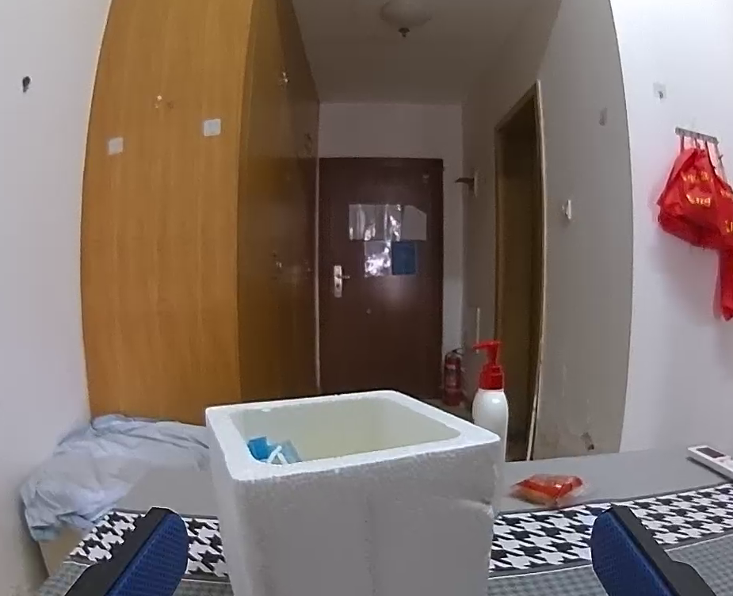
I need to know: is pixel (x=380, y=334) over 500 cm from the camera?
no
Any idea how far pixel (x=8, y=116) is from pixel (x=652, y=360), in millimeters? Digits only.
2135
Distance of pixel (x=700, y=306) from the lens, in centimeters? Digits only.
142.1
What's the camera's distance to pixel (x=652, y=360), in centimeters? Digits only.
142.8
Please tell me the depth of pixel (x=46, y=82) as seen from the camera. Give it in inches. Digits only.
47.0
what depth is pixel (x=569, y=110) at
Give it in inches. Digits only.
74.1
